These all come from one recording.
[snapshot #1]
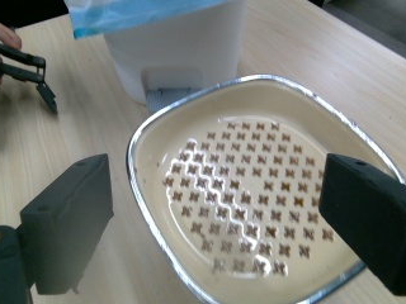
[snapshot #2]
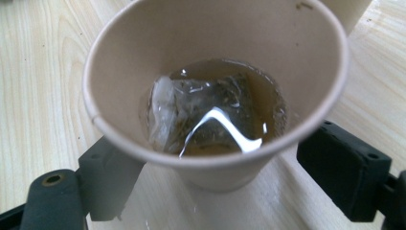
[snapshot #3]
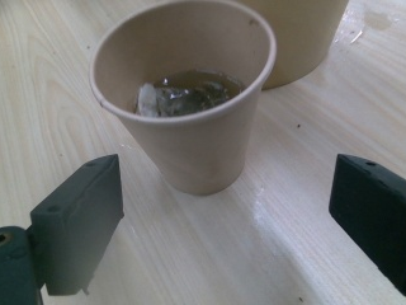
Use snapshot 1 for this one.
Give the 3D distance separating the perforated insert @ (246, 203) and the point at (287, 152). approximately 5.1 cm
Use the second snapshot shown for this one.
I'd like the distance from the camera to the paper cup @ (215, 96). approximately 9.7 cm
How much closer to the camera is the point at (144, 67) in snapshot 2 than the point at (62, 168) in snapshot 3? 9.7 cm
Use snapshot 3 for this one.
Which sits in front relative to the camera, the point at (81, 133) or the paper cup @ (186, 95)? the paper cup @ (186, 95)
